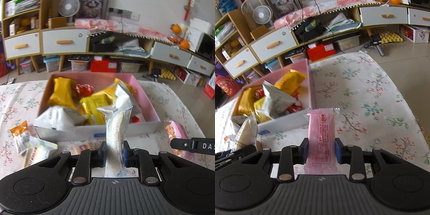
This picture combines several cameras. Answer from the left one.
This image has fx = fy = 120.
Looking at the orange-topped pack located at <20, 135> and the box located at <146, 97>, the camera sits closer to the orange-topped pack.
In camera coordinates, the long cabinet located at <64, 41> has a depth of 83.5 cm.
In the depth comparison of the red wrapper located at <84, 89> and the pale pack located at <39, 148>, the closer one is the pale pack.
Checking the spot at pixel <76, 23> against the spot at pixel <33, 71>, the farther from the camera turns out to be the spot at pixel <33, 71>.
